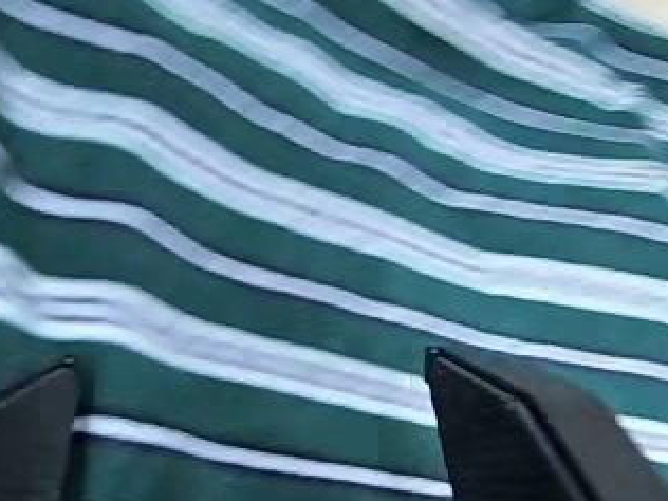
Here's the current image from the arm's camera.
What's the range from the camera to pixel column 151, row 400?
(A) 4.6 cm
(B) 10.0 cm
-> B
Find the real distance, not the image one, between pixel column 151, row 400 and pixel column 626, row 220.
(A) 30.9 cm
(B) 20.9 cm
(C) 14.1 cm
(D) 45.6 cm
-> C
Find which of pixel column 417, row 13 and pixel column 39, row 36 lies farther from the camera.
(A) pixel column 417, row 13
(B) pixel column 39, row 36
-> A
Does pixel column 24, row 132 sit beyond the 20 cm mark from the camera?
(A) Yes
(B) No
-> B
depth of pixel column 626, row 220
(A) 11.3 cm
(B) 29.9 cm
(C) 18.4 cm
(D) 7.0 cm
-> C
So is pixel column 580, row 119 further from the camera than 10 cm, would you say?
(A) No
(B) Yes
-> B
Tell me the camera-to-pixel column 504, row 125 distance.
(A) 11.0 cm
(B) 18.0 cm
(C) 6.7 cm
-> B
